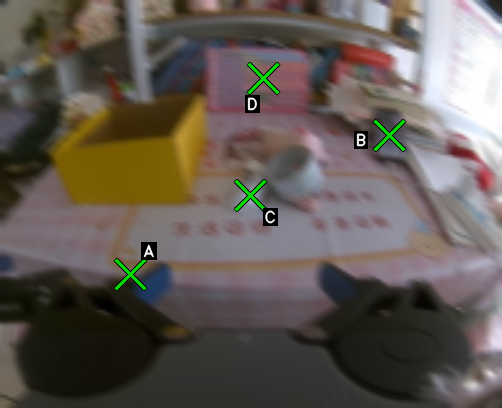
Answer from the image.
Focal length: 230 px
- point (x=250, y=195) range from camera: 0.336 meters
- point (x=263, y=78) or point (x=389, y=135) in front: point (x=389, y=135)
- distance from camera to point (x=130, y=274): 0.268 meters
